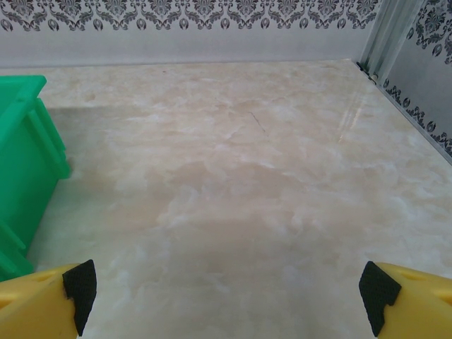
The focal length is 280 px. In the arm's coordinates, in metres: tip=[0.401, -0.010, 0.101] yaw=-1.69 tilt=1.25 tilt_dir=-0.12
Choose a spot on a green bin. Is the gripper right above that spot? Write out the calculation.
Green bin: pixel (33, 162)
Going straight down, the gripper lands: below the image
Gap right in the image ≈ -0.137 m
Gap up in the image ≈ 0.103 m
Image right, in the arm's axes = (cos(yaw), sin(yaw)) = (cos(-1.69), sin(-1.69)) = (-0.119, -0.993)
Image up, in the arm's axes = (-sin(yaw), cos(yaw)) = (0.993, -0.119)
Move = gap right · image right + gap up · image up = -0.137 · (-0.119, -0.993) + 0.103 · (0.993, -0.119) = (0.119, 0.124) m
Target = tip + move = (0.401, -0.010) + (0.119, 0.124) = (0.520, 0.114) m
Length of the move = √(0.119² + 0.124²) = 0.172 m
Lined up (within 0.02 m)? 0.172 ≥ 0.02, so no
